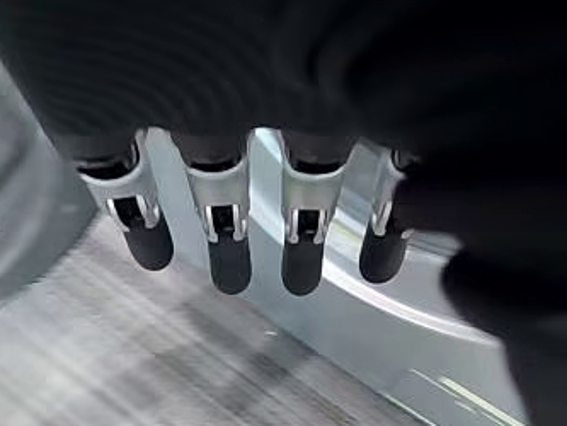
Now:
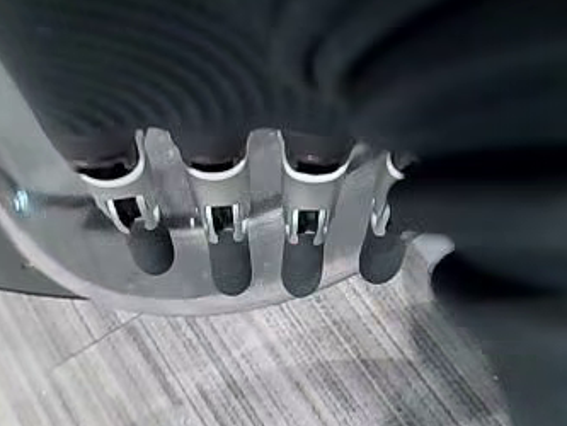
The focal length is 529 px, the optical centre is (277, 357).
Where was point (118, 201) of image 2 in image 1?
on the gripper
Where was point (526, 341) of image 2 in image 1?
on the gripper
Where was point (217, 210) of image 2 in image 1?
on the gripper
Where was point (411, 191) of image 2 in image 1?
on the gripper
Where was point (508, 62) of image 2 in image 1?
on the gripper
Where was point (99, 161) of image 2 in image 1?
on the gripper
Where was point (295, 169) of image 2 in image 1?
on the gripper
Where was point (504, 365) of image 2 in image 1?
on the gripper
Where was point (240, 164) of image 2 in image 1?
on the gripper
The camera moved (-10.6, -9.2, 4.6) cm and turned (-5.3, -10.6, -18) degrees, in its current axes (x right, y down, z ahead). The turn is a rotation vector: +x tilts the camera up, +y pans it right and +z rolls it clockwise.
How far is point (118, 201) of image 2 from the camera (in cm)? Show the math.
Same point in image 1: it moves with the camera, so can't triangulate
Depth ≈ 13.6 cm
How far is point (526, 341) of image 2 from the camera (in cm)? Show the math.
Same point in image 1: it moves with the camera, so can't triangulate
Depth ≈ 5.8 cm
